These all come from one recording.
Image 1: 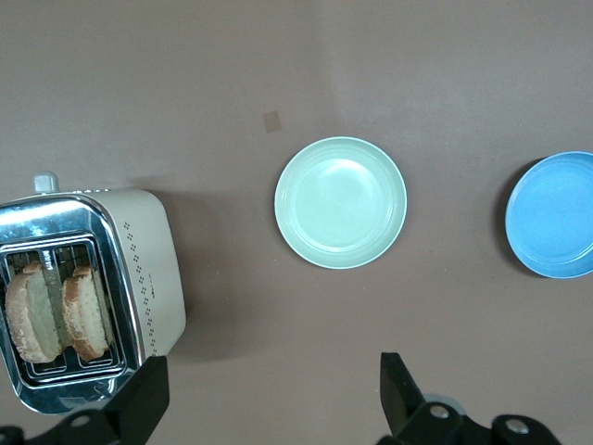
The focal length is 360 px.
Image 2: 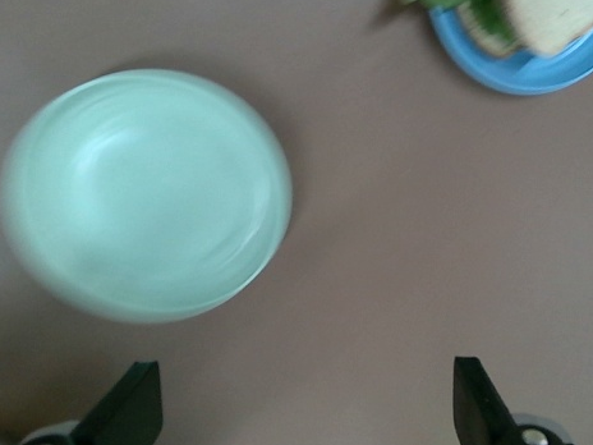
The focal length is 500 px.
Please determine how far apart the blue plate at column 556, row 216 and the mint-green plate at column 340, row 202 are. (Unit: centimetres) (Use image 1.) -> 34.7
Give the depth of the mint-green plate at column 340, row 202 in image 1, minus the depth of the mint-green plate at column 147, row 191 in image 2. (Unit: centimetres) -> 16.2
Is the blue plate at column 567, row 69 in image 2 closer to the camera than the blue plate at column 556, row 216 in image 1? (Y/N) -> Y
